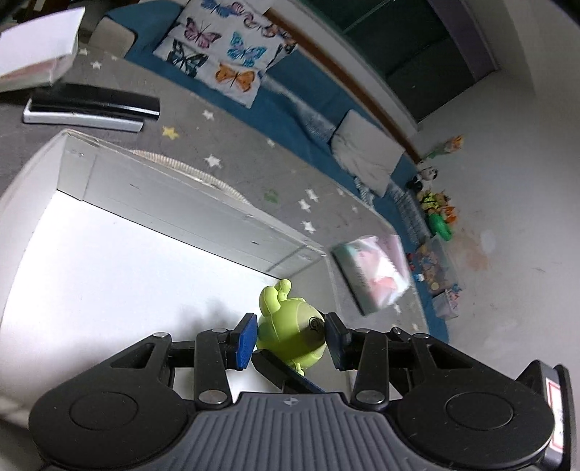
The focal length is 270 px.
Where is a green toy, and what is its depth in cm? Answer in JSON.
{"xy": [290, 328], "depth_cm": 15.0}
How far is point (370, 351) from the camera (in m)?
0.085
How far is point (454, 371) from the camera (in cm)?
6.4
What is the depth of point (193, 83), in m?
1.015
